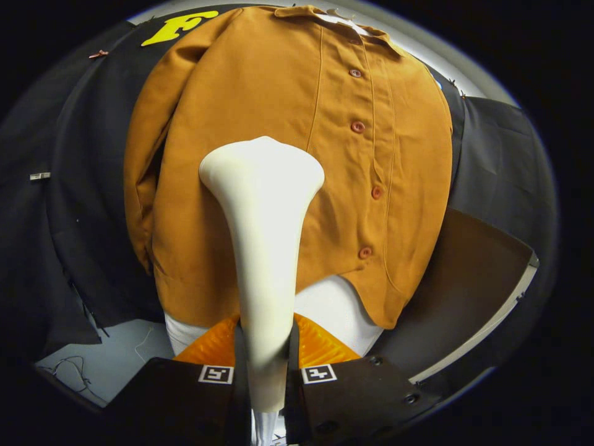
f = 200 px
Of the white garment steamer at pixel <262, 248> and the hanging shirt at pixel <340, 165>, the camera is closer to the white garment steamer.
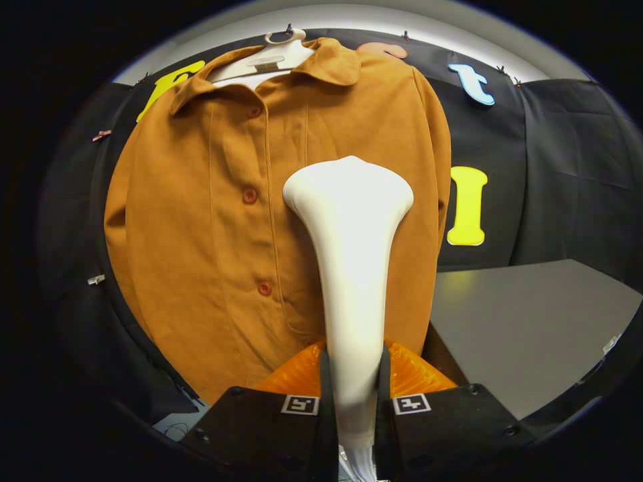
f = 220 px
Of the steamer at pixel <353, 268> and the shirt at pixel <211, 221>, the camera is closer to the steamer.
